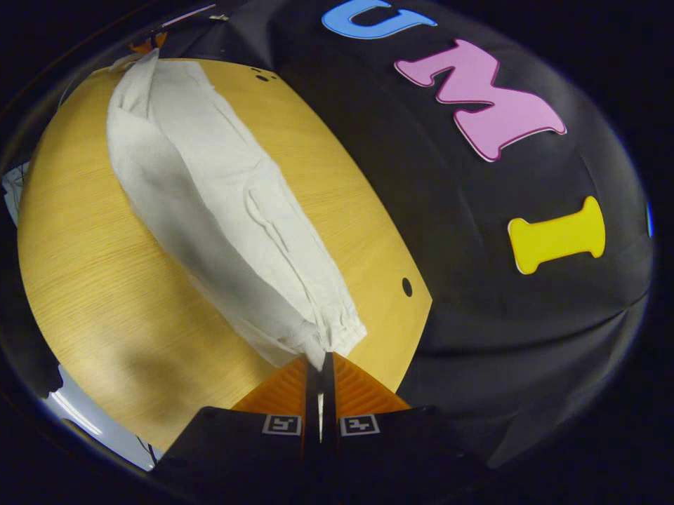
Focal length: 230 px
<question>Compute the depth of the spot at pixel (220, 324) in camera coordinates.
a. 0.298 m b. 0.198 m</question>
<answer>b</answer>
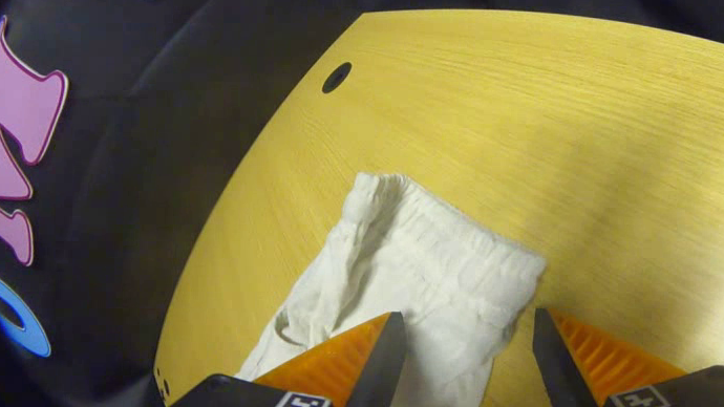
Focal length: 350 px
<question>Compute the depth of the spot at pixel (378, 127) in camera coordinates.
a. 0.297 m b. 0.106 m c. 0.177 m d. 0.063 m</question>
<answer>a</answer>
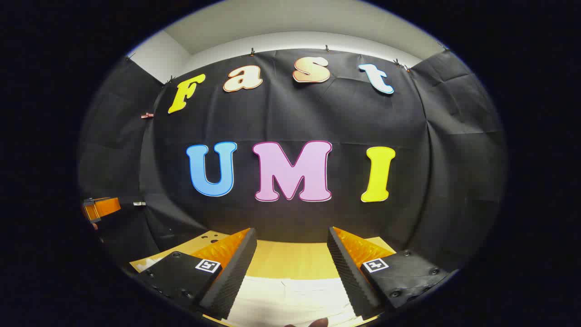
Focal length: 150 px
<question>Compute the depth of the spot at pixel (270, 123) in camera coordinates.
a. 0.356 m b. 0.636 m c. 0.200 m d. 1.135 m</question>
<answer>b</answer>
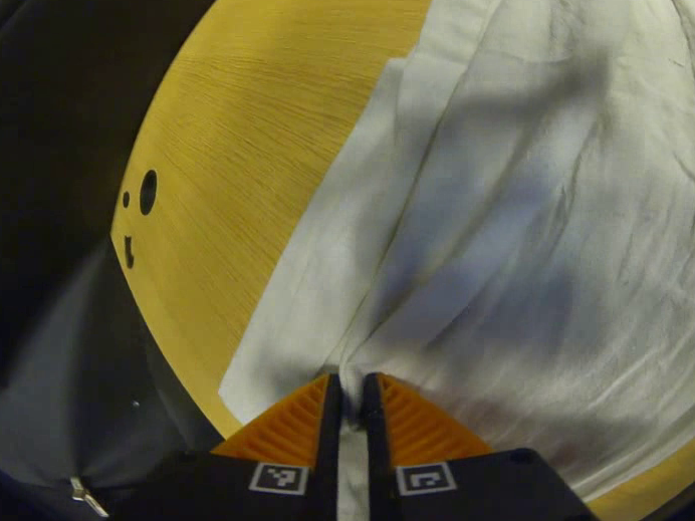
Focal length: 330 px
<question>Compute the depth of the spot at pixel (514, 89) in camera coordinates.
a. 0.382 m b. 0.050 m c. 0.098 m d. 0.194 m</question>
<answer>c</answer>
